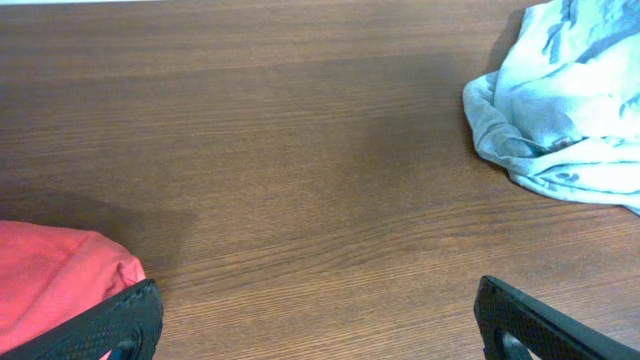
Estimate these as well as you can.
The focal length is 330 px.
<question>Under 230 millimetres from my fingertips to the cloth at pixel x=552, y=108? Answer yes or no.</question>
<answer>No.</answer>
